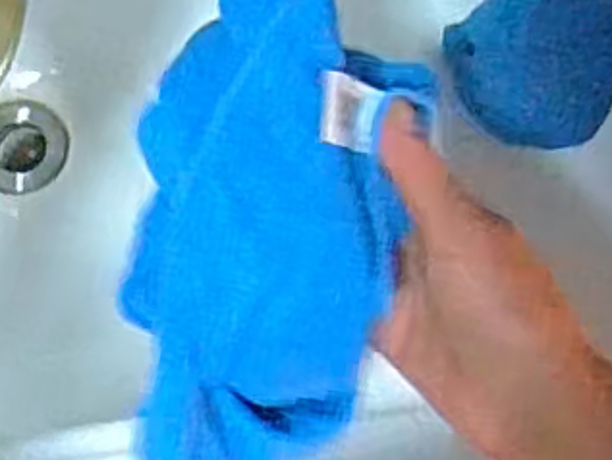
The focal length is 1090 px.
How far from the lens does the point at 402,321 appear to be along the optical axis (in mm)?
436

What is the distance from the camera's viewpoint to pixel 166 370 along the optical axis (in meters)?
0.418

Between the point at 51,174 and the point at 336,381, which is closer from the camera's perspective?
the point at 336,381

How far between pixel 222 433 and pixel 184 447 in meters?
0.016

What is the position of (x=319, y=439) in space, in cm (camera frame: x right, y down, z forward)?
(0.5, 8.4, 44.2)

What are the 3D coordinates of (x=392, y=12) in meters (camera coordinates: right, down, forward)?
(0.048, -0.120, 0.600)

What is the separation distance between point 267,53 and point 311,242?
0.238 feet

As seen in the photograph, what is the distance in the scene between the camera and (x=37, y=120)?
2.364 feet

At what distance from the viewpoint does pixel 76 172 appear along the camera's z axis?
28.54 inches

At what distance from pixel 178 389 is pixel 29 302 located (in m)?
0.318

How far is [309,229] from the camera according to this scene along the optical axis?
0.404 m

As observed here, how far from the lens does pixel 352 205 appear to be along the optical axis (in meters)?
0.401

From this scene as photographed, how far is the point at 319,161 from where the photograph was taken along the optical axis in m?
0.404

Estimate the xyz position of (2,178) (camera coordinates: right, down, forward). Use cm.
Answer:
(-20.1, -3.4, 71.5)

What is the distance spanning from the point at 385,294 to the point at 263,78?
92 mm

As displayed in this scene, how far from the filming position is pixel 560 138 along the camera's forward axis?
58.4 cm

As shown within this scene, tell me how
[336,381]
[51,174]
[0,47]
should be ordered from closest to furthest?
[0,47] < [336,381] < [51,174]

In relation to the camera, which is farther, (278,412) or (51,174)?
(51,174)

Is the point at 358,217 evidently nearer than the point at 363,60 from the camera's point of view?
Yes

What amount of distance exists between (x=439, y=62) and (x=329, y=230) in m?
0.218

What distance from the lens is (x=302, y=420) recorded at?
17.08 inches

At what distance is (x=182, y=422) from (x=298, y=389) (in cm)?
4.7

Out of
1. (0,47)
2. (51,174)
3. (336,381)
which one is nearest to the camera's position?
(0,47)
